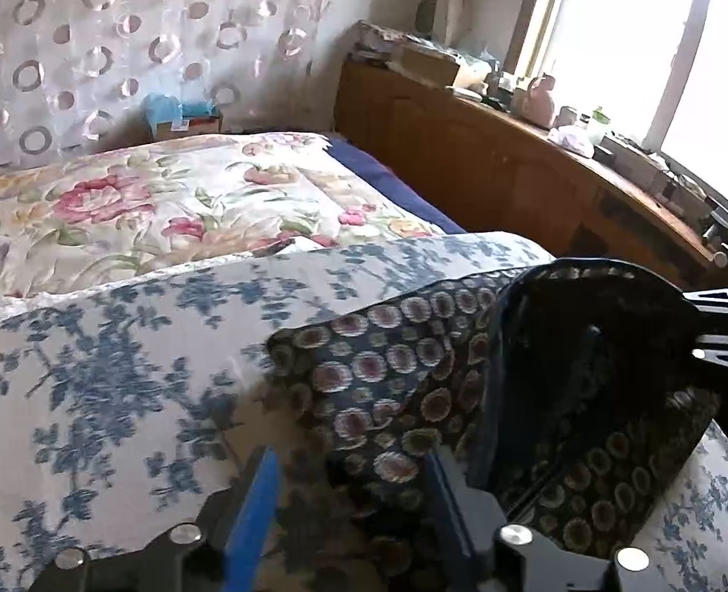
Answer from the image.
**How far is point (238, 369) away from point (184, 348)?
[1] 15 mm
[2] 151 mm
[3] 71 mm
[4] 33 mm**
4

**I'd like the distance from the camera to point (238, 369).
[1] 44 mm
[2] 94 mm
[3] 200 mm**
3

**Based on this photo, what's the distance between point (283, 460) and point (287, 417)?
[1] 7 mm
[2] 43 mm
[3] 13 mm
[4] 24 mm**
4

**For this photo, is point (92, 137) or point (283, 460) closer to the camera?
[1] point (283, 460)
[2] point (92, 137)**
1

